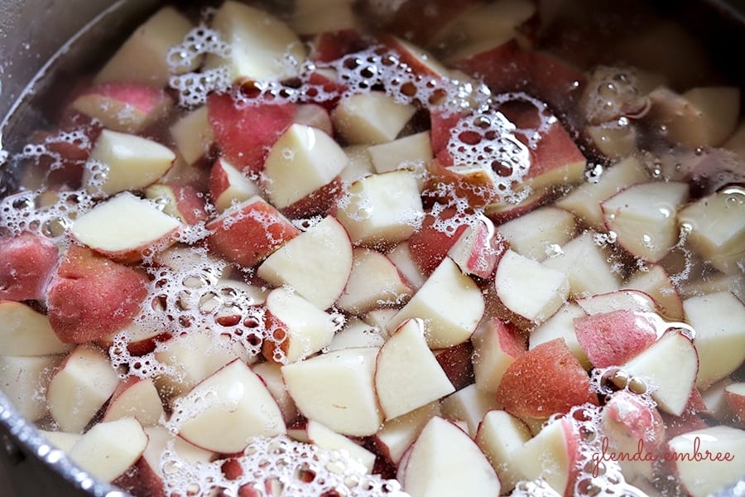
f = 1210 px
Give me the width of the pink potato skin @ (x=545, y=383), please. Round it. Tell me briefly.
It measures about 3 centimetres.

